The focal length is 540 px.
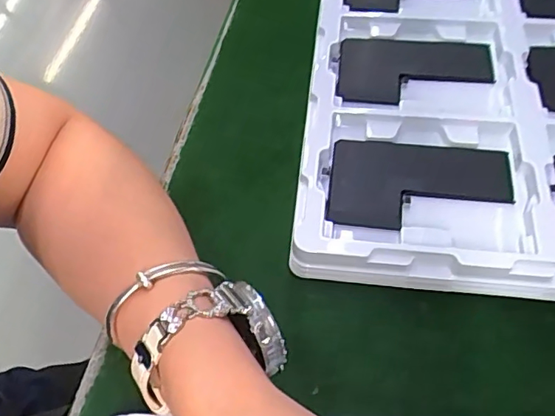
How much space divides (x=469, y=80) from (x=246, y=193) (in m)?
0.174

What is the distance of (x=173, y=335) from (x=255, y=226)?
5.11 inches

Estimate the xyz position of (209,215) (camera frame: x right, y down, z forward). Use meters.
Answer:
(-0.043, 0.005, 0.342)

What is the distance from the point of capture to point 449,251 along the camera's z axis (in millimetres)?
287

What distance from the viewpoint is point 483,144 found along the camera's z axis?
0.336 meters

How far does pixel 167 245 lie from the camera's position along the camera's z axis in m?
0.270

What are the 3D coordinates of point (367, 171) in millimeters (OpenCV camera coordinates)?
(55, -22, 330)

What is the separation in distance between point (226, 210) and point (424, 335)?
0.461ft

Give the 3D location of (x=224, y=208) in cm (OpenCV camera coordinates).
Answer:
(-3.4, 0.0, 34.4)

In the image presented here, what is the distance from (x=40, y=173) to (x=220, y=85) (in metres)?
0.171

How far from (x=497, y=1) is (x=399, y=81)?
0.369 feet

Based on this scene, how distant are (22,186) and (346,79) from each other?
217 millimetres

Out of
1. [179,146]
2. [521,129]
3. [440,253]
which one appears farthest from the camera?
[179,146]

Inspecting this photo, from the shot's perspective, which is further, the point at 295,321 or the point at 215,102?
the point at 215,102

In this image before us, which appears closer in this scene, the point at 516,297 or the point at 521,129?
the point at 516,297

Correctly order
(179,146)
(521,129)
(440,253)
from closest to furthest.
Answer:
(440,253)
(521,129)
(179,146)

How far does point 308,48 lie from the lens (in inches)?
16.05

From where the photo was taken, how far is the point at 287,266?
0.318 m

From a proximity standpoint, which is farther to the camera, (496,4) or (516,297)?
(496,4)

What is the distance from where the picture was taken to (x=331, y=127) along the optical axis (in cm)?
34.4

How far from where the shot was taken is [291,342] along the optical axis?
0.292 meters

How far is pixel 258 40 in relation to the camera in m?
0.435

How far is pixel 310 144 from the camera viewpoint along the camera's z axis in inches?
13.10
